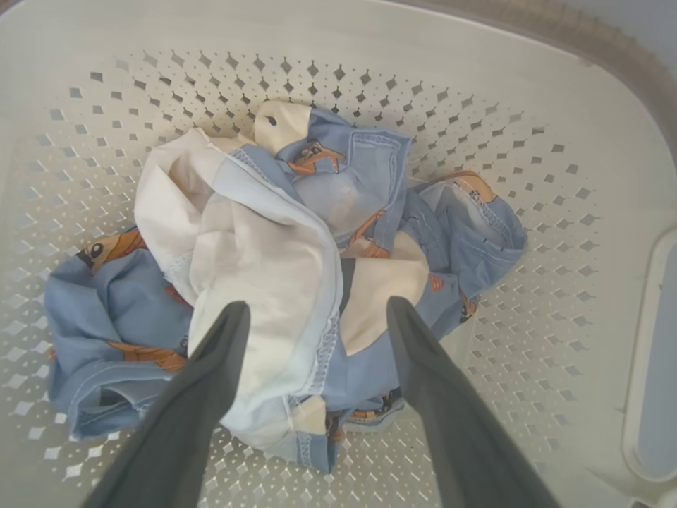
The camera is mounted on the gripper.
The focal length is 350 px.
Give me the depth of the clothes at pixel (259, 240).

Roughly 14.2 cm.

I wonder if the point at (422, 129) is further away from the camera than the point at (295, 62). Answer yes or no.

Yes.

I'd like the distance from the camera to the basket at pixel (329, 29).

Roughly 13.0 cm.

